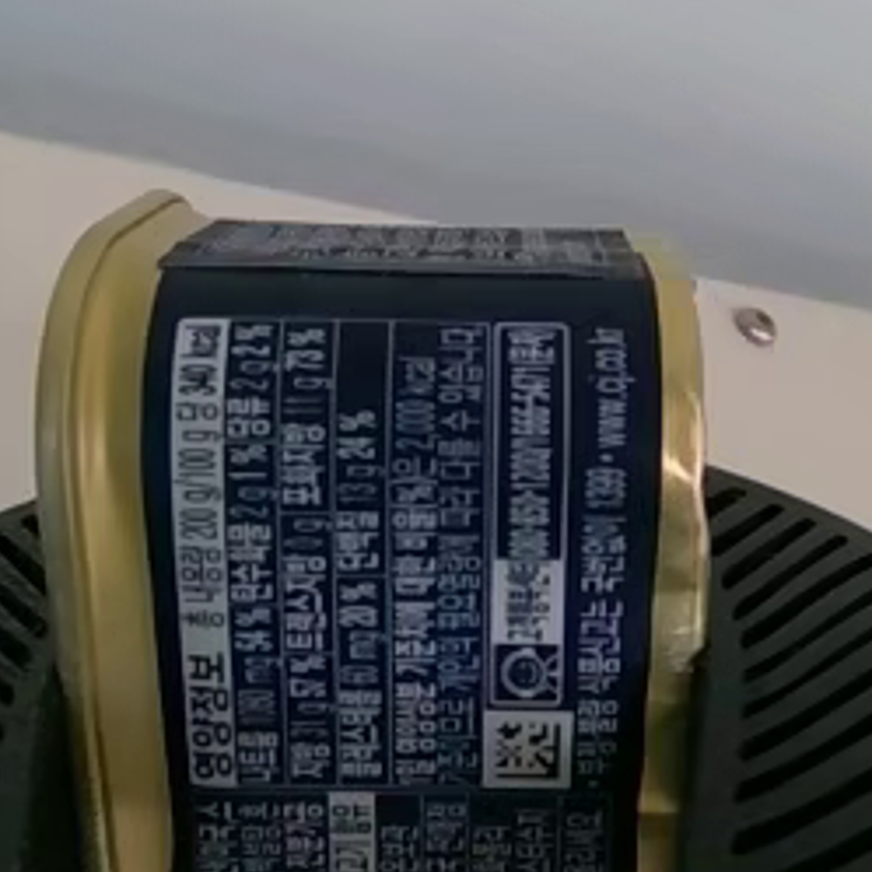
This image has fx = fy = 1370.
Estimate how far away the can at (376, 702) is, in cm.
10.2
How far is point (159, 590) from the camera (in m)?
0.098
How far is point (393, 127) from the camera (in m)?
0.384
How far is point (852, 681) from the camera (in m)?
0.099
